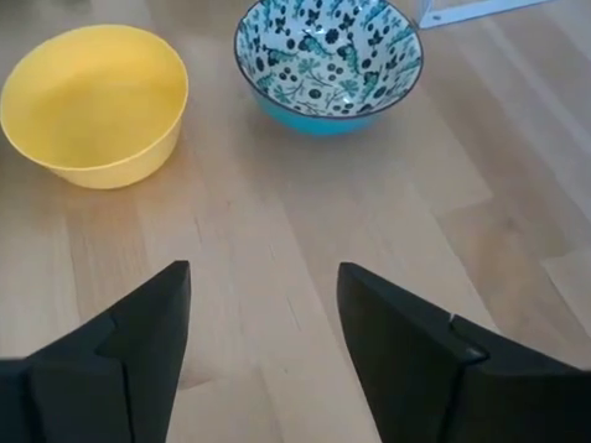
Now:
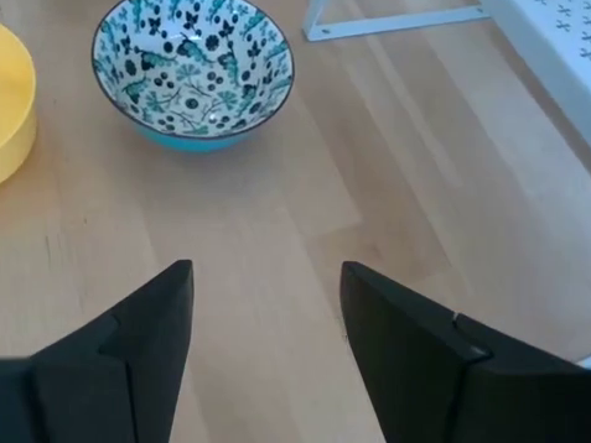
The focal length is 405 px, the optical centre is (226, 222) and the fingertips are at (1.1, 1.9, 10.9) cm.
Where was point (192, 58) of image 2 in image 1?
[312, 52]
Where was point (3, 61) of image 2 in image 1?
[156, 66]
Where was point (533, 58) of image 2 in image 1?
out of view
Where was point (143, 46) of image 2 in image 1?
[269, 44]
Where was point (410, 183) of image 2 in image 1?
[544, 158]
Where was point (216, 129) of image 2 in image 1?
[342, 114]
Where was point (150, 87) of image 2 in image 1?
[276, 81]
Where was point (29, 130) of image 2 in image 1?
[178, 125]
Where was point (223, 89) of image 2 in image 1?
[344, 79]
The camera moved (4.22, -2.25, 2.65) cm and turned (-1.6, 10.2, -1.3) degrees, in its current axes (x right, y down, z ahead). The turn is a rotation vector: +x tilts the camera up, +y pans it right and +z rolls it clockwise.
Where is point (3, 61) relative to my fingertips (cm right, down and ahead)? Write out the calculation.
Match in image 1: (156, 66)
Lens distortion: small
Corrected for the turn = (156, 66) rotated by (1.6, -10.2, 1.3) degrees = (81, 42)
Disparity in x = 81 - 3 = 78 px
Pixels from centre = 81 - 226 = -145 px
Depth = (focal length * move right - pixels from centre * move ahead) / disparity = (405 * 4.22 - (-145) * 2.65) / 78 = (1709.1 - (-384.25)) / 78 = 2093.35 / 78 = 26.8 cm
Right of the camera ≈ -15.0 cm
Down from the camera ≈ -10.8 cm
Offset = (right, down, depth) - fingertips = (-15.0, -10.8, 26.8) - (1.1, 1.9, 10.9) = (-16.1, -12.7, 15.9) cm
Would the fingertips close on that exact spot? no
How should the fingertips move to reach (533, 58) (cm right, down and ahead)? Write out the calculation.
Match in image 1: out of view, so can't triangulate
Depth ≈ 18.8 cm
Right of the camera ≈ 14.5 cm
Down from the camera ≈ -7.7 cm
Offset = (right, down, depth) - fingertips = (14.5, -7.7, 18.8) - (1.1, 1.9, 10.9) = (13.4, -9.6, 7.9) cm
Would the fingertips close on that exact spot? no
